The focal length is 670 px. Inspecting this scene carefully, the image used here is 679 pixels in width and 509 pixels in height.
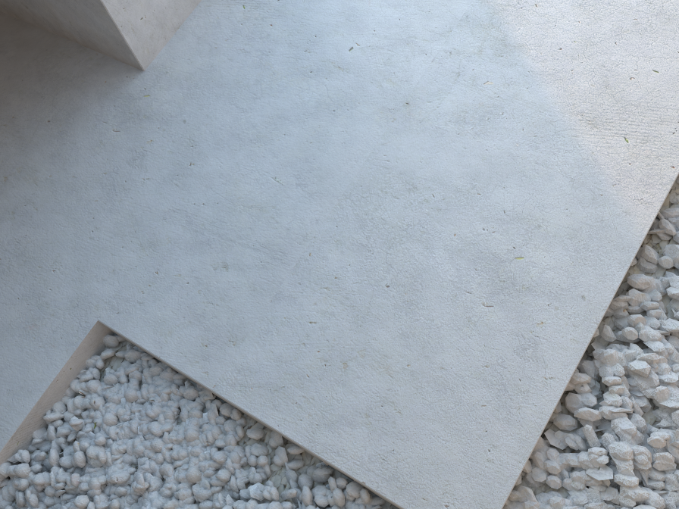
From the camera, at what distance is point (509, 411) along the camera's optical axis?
1.58 m

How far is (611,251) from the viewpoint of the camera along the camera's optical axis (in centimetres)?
172

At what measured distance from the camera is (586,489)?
155cm

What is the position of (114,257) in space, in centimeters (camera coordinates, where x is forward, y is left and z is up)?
(197, 67, -1)

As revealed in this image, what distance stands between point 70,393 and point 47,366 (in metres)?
0.11

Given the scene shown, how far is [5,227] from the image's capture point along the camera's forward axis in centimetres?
210

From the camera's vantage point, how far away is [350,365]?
1698 millimetres

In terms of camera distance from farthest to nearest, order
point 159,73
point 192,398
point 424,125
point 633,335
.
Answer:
1. point 159,73
2. point 424,125
3. point 192,398
4. point 633,335

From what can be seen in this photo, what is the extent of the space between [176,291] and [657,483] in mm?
1323

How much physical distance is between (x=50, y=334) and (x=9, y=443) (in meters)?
0.32

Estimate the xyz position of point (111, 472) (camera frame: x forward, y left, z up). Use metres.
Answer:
(1.74, 0.61, -0.58)

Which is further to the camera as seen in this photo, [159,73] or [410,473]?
[159,73]

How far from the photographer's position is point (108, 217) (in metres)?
2.05

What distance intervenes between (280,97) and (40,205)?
830 mm

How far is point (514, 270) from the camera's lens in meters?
1.74

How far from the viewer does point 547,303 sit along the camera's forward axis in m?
1.69

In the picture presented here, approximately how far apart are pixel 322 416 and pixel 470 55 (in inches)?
46.4

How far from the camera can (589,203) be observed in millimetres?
1796

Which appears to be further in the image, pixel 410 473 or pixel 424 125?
pixel 424 125

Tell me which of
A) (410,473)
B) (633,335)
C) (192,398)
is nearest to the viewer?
(410,473)

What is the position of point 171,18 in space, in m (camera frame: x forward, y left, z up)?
(2.32, 0.56, 0.79)

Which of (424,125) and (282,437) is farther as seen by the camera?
(424,125)

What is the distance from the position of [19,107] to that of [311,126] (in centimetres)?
105
